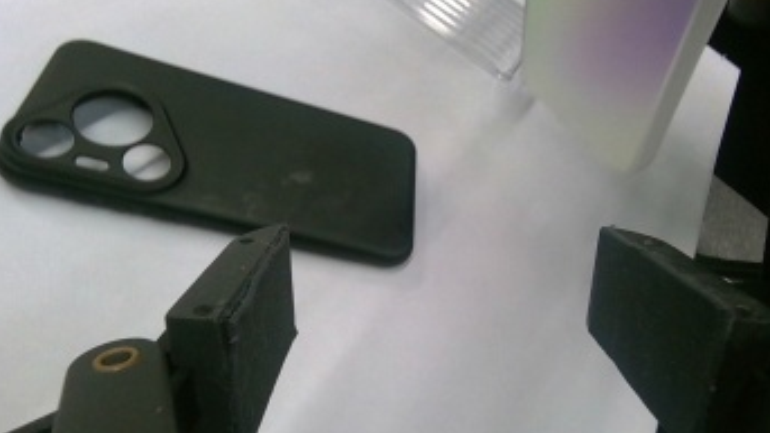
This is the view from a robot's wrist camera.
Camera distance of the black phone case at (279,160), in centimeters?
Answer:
The black phone case at (279,160) sits about 21.4 centimeters away.
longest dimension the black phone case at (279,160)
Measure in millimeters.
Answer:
around 164 millimeters
